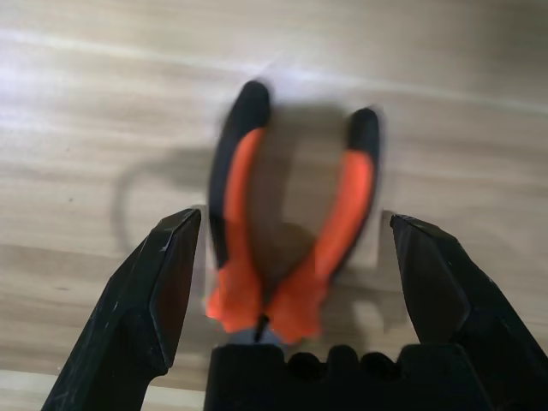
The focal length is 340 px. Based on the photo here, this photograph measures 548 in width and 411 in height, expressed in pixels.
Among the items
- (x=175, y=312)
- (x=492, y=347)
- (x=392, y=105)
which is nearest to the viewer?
(x=492, y=347)

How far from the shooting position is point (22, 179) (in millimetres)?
138

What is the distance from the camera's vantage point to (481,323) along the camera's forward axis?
0.256ft

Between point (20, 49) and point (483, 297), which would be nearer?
point (483, 297)

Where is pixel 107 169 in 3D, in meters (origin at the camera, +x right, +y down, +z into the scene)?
(-0.066, -0.014, 0.136)

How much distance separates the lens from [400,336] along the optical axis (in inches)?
5.55

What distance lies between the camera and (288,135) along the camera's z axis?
0.436 feet

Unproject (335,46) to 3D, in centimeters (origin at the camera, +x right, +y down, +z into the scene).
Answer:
(2.4, -5.9, 12.8)

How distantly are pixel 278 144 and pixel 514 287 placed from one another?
112 millimetres

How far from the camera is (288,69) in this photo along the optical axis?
0.129 meters

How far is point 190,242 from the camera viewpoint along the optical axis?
4.57 inches

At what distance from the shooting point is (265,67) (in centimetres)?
13.0

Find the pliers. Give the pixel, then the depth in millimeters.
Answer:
(238, 294), 131 millimeters

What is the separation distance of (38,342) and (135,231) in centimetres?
6.7

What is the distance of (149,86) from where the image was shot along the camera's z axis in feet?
0.432

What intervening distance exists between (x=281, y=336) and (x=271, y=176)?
0.209 ft

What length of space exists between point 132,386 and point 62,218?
89 mm
